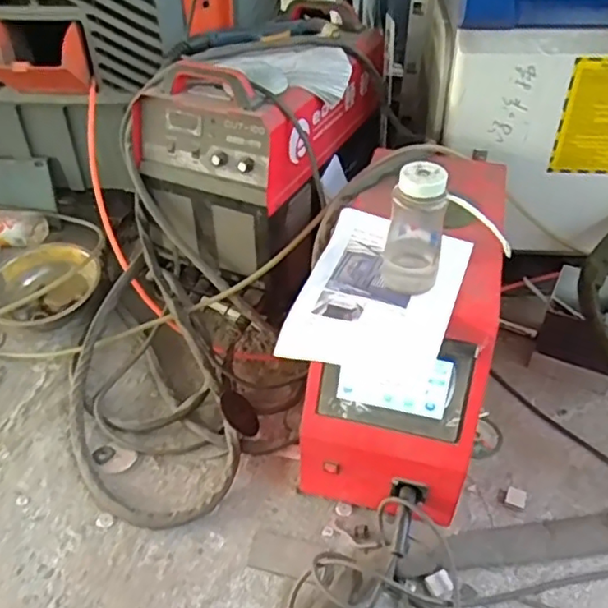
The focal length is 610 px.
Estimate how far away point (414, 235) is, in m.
0.79
